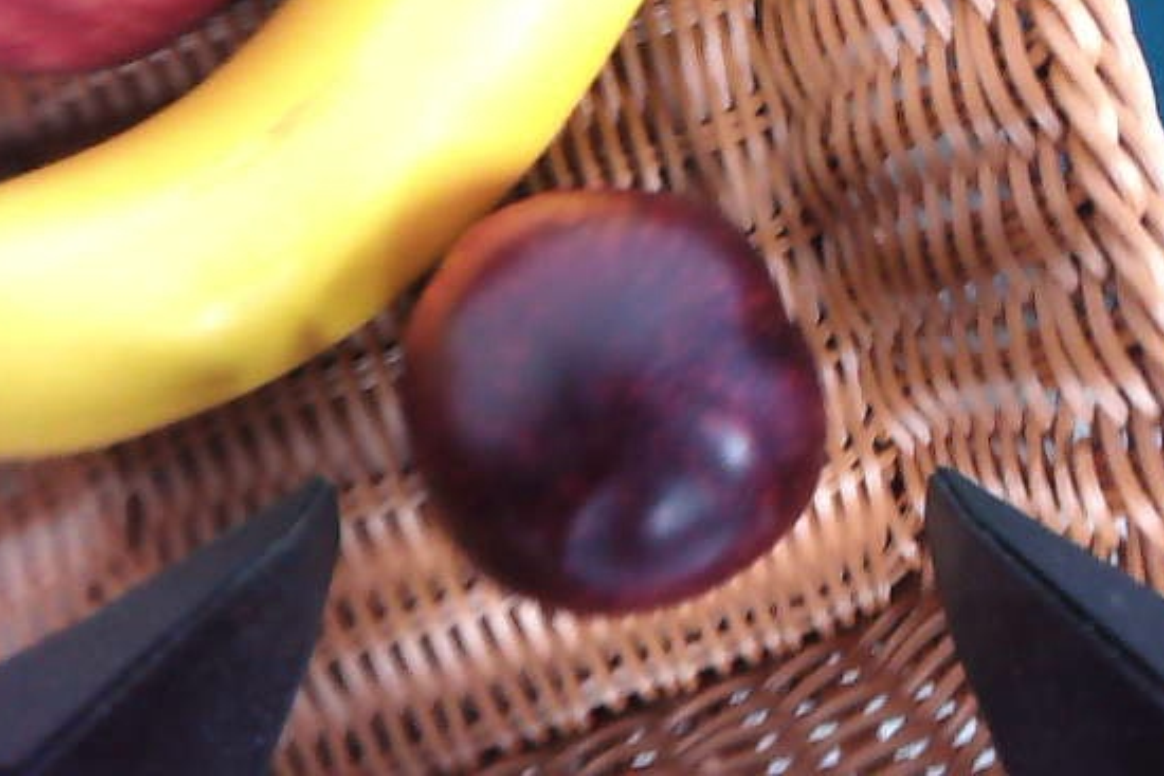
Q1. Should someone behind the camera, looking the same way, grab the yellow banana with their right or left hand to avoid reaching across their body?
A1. Left

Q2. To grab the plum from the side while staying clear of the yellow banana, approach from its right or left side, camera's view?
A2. Right

